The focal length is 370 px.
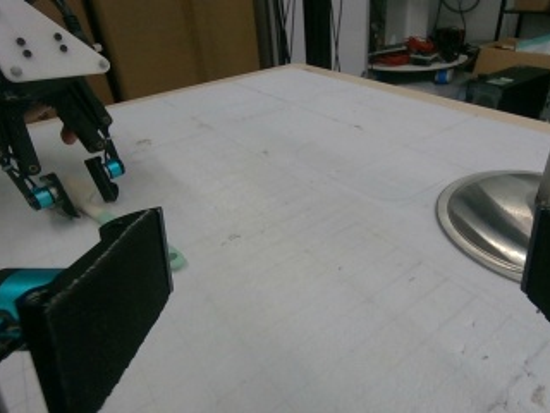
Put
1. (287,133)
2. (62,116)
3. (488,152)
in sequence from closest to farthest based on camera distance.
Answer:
(62,116), (488,152), (287,133)

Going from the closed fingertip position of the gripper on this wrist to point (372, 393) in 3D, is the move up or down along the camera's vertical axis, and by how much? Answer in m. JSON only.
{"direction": "down", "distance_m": 0.077}

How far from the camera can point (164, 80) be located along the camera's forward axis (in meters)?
1.698

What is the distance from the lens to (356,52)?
96.10 inches

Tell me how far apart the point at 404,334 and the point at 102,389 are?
159 mm

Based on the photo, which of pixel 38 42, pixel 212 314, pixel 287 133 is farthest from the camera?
pixel 287 133

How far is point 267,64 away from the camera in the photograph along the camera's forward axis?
6.329ft

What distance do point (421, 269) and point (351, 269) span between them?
0.043 meters

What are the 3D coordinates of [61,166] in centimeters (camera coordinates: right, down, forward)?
(-22.8, -4.3, 41.9)

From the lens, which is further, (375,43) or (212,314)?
(375,43)

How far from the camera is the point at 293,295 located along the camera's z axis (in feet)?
0.720

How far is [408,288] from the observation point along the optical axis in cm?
21.3

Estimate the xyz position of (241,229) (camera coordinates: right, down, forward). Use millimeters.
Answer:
(-24, 17, 282)

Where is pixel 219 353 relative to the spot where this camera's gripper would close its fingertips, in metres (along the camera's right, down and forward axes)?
(-0.046, 0.068, 0.080)

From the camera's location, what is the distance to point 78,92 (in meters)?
0.305

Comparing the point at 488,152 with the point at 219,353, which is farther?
the point at 488,152

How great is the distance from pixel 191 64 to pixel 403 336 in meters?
1.762

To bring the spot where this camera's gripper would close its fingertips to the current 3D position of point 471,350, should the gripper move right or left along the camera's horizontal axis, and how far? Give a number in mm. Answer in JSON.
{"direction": "right", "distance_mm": 78}

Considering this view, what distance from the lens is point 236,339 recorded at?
19.8 centimetres

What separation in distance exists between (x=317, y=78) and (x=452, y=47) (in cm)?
273.8

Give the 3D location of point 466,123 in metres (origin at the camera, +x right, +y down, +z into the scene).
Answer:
(0.223, -0.097, 0.415)

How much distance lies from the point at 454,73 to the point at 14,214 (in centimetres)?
315.3

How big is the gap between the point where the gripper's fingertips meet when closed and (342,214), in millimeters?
177

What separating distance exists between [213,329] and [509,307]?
161mm

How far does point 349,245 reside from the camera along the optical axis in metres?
0.253

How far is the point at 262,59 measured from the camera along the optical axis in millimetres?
1919

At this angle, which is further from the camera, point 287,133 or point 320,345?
point 287,133
